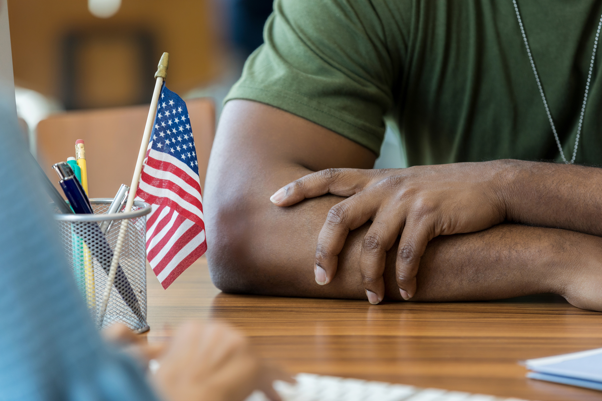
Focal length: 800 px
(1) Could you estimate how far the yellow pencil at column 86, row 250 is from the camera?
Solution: ~72.8 cm
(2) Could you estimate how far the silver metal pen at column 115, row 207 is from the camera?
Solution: ~79.6 cm
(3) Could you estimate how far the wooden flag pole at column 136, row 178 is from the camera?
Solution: ~79.0 cm
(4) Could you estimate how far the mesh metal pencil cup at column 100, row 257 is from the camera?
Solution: ~73.4 cm
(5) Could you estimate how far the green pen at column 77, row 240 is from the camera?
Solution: ~72.6 cm
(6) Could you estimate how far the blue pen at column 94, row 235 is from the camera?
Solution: ~72.8 cm
